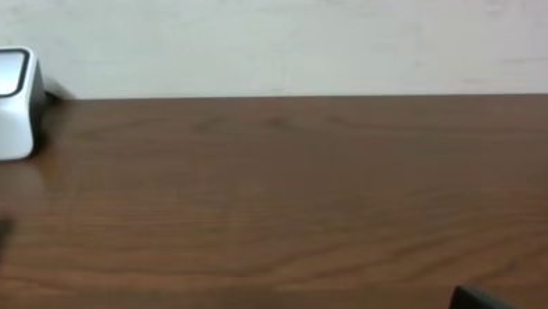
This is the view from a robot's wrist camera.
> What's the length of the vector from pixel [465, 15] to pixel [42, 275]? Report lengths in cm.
57.3
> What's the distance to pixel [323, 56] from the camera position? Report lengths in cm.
60.8
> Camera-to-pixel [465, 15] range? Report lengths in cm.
61.0
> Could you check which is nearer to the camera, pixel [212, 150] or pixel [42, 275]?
pixel [42, 275]
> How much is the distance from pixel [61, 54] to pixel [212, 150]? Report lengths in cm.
25.3
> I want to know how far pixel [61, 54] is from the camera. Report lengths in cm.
55.5
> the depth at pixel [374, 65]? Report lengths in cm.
62.5
